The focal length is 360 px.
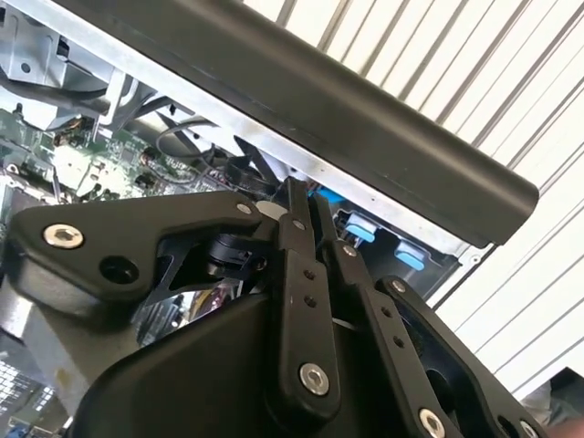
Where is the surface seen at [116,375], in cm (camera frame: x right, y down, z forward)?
(-2.8, 2.5, 5.7)

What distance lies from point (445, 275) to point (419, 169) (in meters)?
0.066

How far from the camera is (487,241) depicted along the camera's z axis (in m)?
0.175

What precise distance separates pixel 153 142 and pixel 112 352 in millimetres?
306

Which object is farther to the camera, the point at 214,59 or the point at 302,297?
the point at 214,59

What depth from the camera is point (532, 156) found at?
311 mm

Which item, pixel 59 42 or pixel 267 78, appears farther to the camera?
pixel 59 42

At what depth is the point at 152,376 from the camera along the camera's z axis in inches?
2.34

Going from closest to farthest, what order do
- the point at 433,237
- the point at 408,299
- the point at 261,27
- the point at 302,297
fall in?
the point at 302,297, the point at 408,299, the point at 261,27, the point at 433,237

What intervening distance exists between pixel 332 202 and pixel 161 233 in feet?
0.370

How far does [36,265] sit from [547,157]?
36.9 cm

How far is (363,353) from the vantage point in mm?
86

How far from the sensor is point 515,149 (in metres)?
0.310

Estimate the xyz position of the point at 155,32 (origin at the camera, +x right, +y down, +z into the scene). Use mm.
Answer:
(-58, -80, 154)

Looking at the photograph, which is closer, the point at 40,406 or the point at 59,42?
the point at 59,42

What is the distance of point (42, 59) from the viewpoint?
23.2cm

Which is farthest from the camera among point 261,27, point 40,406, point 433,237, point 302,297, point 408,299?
point 40,406

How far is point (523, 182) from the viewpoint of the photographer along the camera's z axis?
169 mm

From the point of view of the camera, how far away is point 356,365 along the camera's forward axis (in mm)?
83

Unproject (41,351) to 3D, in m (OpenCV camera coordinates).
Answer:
(-0.046, 0.025, 0.066)

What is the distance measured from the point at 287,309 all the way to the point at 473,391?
2.01 inches

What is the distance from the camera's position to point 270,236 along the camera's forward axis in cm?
11.7

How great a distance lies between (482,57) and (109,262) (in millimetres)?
315
